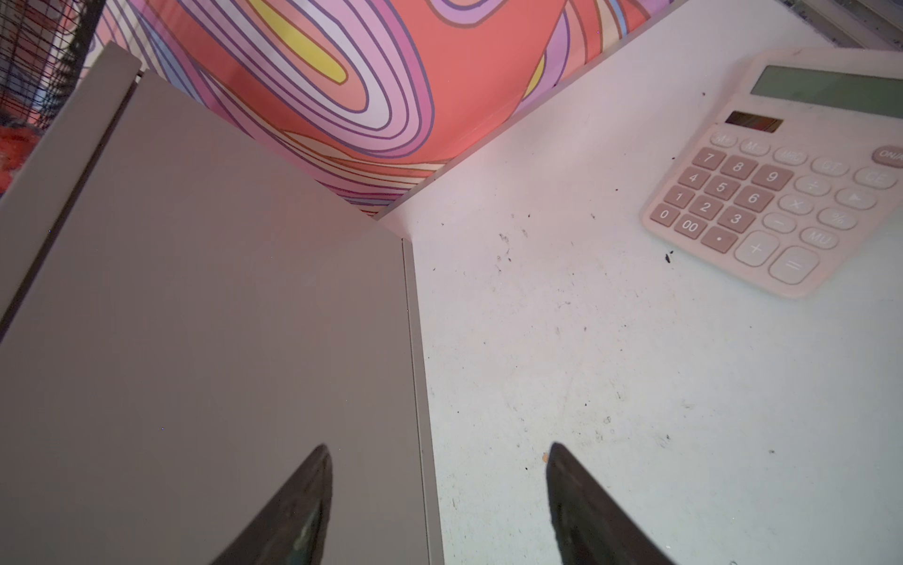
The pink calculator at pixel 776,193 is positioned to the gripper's right.
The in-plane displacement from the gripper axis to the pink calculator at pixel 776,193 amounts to 25.4 centimetres right and 3.8 centimetres up.
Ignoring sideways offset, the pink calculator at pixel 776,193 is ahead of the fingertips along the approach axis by 17.0 centimetres.
